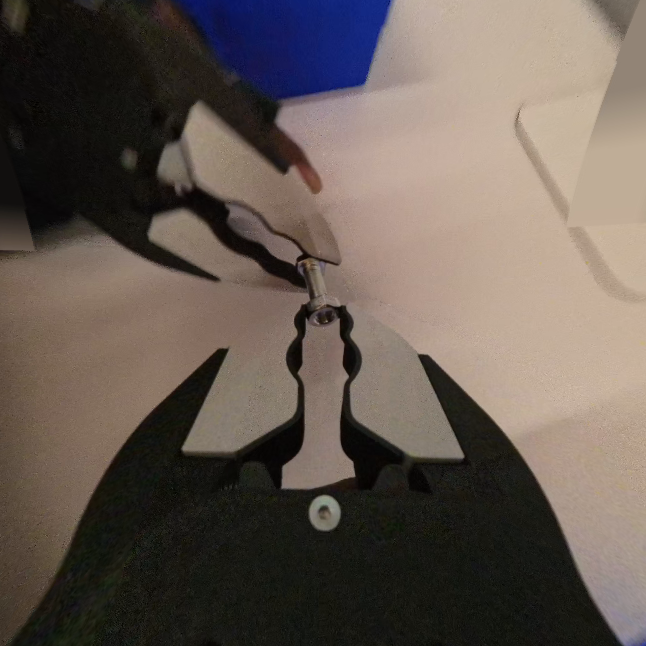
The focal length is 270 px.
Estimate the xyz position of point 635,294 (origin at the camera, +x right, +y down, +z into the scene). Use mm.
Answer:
(277, -26, 240)

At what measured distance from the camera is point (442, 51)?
292mm

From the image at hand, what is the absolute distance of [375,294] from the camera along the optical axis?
229mm

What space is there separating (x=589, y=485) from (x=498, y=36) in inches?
17.87

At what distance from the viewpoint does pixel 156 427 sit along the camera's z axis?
67 millimetres

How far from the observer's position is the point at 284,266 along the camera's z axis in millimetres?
157

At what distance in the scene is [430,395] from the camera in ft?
0.251

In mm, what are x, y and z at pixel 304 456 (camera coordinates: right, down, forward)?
(-14, 98, 200)

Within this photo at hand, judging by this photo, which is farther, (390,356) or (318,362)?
(318,362)

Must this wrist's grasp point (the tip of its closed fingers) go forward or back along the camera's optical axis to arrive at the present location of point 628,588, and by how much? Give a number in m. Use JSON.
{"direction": "forward", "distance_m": 0.047}

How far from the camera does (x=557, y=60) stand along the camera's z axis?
30.1cm

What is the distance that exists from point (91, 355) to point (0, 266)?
104 millimetres

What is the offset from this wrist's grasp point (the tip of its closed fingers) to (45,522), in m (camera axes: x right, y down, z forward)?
(-0.187, 0.145, 0.039)

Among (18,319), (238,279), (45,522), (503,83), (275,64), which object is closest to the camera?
(238,279)

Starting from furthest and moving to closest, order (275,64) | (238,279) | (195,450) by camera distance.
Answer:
(275,64), (238,279), (195,450)

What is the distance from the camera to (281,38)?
8.29 inches

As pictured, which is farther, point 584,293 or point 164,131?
point 584,293

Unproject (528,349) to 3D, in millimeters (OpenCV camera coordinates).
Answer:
(172, 22, 226)

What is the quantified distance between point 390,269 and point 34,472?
0.992 ft

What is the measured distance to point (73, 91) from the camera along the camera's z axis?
0.318 ft

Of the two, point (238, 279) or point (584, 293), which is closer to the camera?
point (238, 279)

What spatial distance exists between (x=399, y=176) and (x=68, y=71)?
233mm

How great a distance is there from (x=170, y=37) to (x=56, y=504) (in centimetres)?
27.2

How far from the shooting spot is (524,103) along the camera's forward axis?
0.285 meters

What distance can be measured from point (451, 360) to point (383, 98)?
26.6 centimetres

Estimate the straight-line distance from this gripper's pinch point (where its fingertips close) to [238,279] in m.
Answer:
0.050

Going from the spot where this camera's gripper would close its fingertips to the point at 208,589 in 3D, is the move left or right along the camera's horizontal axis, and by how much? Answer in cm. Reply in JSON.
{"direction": "left", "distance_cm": 1.6}
